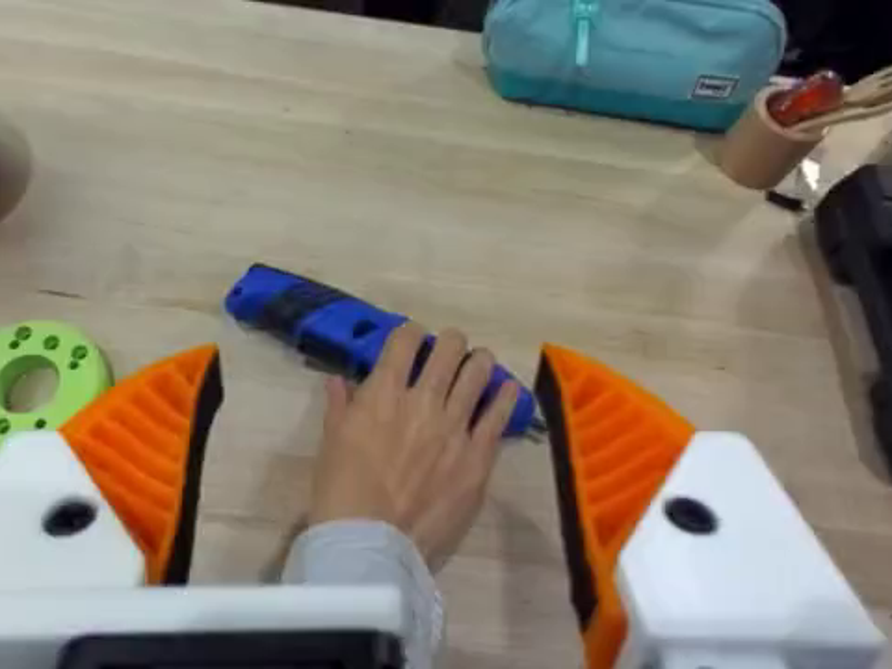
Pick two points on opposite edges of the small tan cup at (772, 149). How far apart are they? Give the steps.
Actual span: about 5.6 cm
Edge pixels: (740, 117), (793, 169)
Span in the image = sqrt((793 - 740)^2 + (169 - 117)^2) = 74 px
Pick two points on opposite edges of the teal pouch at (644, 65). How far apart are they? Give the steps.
Actual span: about 20.9 cm
Edge pixels: (487, 65), (777, 65)
Span in the image = 777 - 487 = 290 px
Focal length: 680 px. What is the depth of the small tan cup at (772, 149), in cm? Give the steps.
Depth = focal length * actual span / span in the image = 680 * 5.6 / 74 = 51.5 cm
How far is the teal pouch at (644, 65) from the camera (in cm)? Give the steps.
Depth = focal length * actual span / span in the image = 680 * 20.9 / 290 = 49.0 cm
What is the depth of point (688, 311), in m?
0.52
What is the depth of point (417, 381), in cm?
39.1
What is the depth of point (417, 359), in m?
0.41
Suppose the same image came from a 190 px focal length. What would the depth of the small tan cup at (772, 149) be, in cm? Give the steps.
Depth = focal length * actual span / span in the image = 190 * 5.6 / 74 = 14.4 cm
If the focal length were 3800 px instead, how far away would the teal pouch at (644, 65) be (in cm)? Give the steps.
Depth = focal length * actual span / span in the image = 3800 * 20.9 / 290 = 273.9 cm
